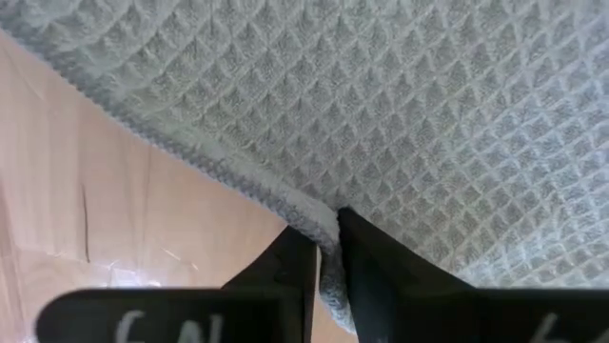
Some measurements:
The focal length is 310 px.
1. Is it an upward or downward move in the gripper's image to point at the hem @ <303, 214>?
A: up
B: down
A: up
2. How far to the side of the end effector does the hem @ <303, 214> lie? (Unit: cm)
1.1 centimetres left
